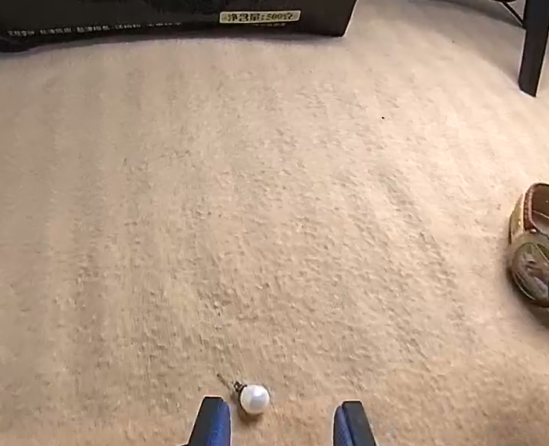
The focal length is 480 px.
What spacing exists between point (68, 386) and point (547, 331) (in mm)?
177

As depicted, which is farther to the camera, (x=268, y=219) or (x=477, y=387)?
(x=268, y=219)

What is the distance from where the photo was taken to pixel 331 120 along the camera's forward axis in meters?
0.223

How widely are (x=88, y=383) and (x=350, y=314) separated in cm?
9.0

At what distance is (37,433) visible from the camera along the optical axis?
0.397ft

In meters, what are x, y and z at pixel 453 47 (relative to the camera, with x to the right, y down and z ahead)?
(0.121, -0.124, 0.296)

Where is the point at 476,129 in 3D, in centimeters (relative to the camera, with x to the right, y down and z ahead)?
(10.7, -5.3, 23.7)

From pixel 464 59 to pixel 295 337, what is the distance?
0.767 feet

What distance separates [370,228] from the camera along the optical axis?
0.184 meters

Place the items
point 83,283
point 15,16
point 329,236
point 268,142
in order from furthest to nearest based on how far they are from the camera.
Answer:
point 15,16 → point 268,142 → point 329,236 → point 83,283

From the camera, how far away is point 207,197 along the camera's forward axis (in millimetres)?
185

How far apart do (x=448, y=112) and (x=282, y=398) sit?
18.0cm

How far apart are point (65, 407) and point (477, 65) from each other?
30.3cm

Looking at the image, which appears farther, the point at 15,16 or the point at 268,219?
the point at 15,16

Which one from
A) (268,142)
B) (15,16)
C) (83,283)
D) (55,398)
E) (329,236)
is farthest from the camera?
(15,16)

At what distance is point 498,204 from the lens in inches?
8.00

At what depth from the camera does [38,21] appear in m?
0.239

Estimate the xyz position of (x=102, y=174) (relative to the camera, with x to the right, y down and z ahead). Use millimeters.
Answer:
(-71, -22, 187)

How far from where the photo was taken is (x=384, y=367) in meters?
0.148

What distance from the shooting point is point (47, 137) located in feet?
0.651

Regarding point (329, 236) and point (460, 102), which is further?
point (460, 102)

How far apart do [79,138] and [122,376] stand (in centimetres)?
11.4

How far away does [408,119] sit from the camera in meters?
0.233
